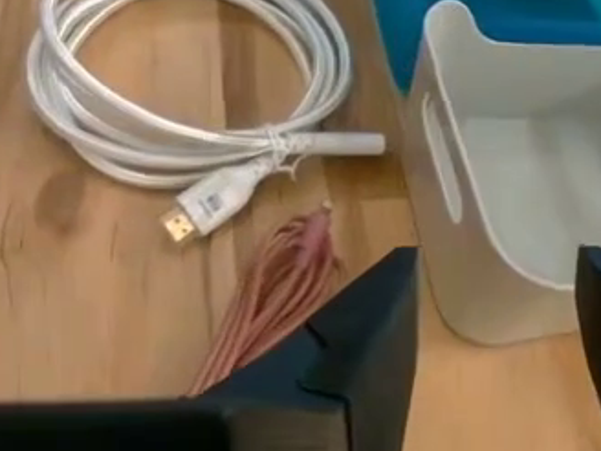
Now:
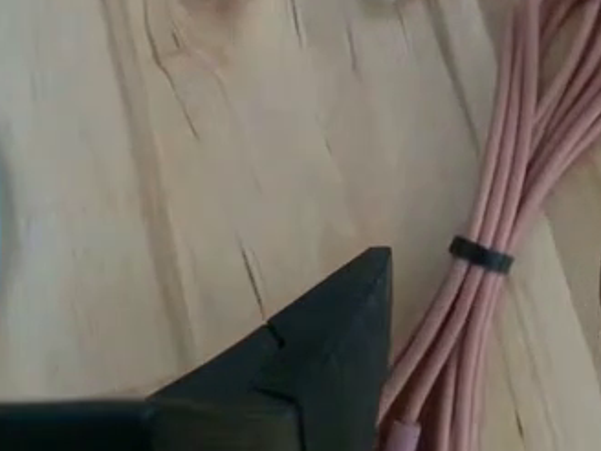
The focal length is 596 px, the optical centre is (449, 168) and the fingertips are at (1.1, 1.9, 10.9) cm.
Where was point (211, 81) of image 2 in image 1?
[37, 274]
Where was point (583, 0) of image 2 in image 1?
[293, 266]
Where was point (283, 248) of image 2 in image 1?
[51, 395]
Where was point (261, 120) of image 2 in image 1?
[66, 306]
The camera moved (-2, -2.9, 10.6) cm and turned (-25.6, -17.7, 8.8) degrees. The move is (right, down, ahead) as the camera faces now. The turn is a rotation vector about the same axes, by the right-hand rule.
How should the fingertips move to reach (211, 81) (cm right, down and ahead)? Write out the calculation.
In image 1: (37, 274)
Lens distortion: too large to triangulate
Depth ≈ 15.0 cm
Right of the camera = (x − centre x) × depth / focal length = (211 − 449) × 15.0 / 596 = -6.0 cm
Down from the camera = (y − centre y) × depth / focal length = (81 − 168) × 15.0 / 596 = -2.2 cm
From the fingertips = (right, down, depth) − fingertips = (-6.0, -2.2, 15.0) − (1.1, 1.9, 10.9) = (-7.1, -4.1, 4.1) cm
Would the fingertips close on that exact spot? no
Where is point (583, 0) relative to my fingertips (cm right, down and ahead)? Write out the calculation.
In image 1: (293, 266)
Lens distortion: small
With the camera's turn undone = (293, 266) rotated by (25.6, 17.7, -8.8) degrees = (477, 3)
Disparity in x = 477 − 583 = -106 px
Pixels from centre = 477 − 449 = 28 px
Depth = (focal length × move right − pixels from centre × move ahead) / disparity = (596 × (-2) − 28 × 10.6) / (-106) = (-1192 − 296.8) / (-106) = -1488.8 / (-106) = 14.0 cm
Right of the camera = (x − centre x) × depth / focal length = (583 − 449) × 14.0 / 596 = 3.1 cm
Down from the camera = (y − centre y) × depth / focal length = (0 − 168) × 14.0 / 596 = -3.9 cm
From the fingertips = (right, down, depth) − fingertips = (3.1, -3.9, 14.0) − (1.1, 1.9, 10.9) = (2.0, -5.8, 3.1) cm
Would the fingertips close on that exact spot? no
